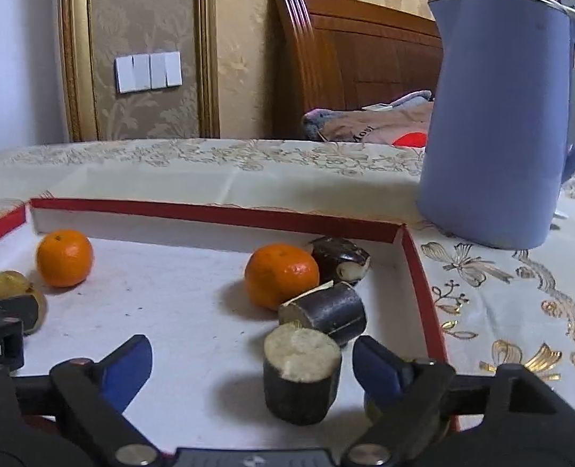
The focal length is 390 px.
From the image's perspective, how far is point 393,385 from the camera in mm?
105

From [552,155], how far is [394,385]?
0.301 meters

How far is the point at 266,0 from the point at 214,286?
1107 mm

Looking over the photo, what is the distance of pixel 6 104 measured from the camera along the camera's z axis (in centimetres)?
74.2

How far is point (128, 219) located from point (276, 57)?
3.370ft

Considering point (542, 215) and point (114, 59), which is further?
point (114, 59)

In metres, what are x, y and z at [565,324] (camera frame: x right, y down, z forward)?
(0.195, 0.061, 0.221)

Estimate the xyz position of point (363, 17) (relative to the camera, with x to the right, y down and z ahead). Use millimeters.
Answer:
(285, -772, 1260)

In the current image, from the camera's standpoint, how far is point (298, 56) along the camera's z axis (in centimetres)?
107.9

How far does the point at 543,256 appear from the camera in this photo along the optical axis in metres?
0.308

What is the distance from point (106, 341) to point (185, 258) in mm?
94

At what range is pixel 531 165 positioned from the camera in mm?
293

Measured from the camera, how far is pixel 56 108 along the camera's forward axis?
0.835m

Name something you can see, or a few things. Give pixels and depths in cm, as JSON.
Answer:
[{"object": "orange mandarin", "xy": [280, 275], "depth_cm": 21.8}, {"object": "tall lilac-blue plastic kettle", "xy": [503, 121], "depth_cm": 29.0}]

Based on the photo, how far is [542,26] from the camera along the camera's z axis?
0.249 m

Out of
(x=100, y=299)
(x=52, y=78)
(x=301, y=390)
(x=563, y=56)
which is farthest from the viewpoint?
(x=52, y=78)

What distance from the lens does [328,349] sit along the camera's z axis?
16.6 cm

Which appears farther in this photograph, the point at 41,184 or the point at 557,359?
the point at 41,184
